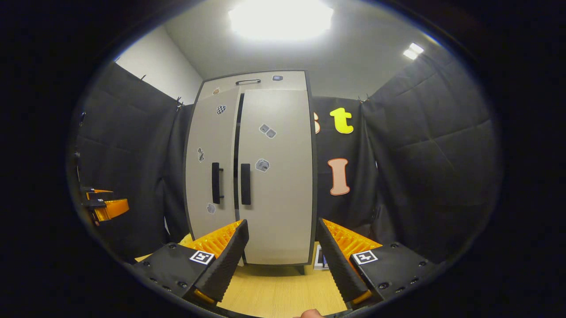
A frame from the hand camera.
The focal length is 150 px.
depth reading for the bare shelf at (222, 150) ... No bare shelf in view
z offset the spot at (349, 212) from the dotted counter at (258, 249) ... Not in the image
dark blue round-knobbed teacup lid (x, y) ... Not in this picture
the cabinet at (265, 176) z distance from camera ... 43.3 cm
camera-to-spot at (243, 228) distance ... 13.4 cm
